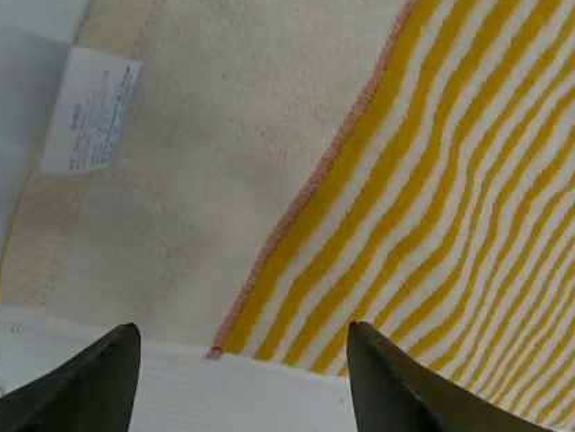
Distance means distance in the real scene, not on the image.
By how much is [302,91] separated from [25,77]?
9.0 centimetres

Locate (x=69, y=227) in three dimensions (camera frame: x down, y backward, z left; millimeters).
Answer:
(4, -178, 73)

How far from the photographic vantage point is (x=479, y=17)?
8.29 inches

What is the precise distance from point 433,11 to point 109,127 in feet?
0.41

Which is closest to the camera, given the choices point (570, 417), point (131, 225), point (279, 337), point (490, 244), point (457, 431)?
point (457, 431)

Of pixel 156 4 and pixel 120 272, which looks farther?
pixel 120 272

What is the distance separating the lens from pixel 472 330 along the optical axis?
11.11 inches

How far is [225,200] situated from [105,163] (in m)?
0.04

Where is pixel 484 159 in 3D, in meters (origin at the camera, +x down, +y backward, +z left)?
(-0.025, -0.239, -0.087)

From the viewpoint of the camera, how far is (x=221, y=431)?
0.24m

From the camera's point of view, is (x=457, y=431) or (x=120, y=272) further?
(x=120, y=272)

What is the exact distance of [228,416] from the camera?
23.8 centimetres

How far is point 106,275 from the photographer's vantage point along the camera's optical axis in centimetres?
18.9

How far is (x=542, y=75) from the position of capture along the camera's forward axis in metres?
0.23

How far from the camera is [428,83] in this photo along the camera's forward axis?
21.3 cm

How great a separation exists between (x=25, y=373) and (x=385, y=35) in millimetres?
180

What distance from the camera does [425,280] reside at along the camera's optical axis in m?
0.25

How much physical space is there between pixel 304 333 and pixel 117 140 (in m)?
0.12

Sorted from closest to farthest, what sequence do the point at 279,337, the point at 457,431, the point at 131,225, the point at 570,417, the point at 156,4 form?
the point at 457,431 → the point at 156,4 → the point at 131,225 → the point at 279,337 → the point at 570,417

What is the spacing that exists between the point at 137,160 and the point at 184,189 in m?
0.02

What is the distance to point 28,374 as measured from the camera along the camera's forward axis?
7.54 inches

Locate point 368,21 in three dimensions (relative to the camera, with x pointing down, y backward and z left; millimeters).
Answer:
(-68, -193, -29)

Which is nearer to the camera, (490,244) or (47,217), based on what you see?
(47,217)
